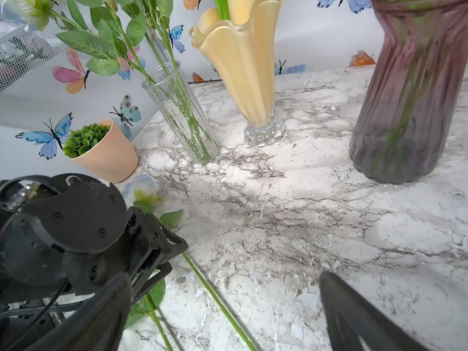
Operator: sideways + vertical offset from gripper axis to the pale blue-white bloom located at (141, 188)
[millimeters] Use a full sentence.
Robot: The in-plane displacement from the gripper axis to the pale blue-white bloom located at (141, 188) amounts to 167 millimeters to the left and 118 millimeters down.
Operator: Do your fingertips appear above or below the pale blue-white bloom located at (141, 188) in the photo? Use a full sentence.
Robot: The fingertips appear below the pale blue-white bloom located at (141, 188) in the photo.
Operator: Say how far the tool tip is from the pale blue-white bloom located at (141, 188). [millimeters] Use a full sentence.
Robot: The distance from the fingertips to the pale blue-white bloom located at (141, 188) is 353 millimeters.
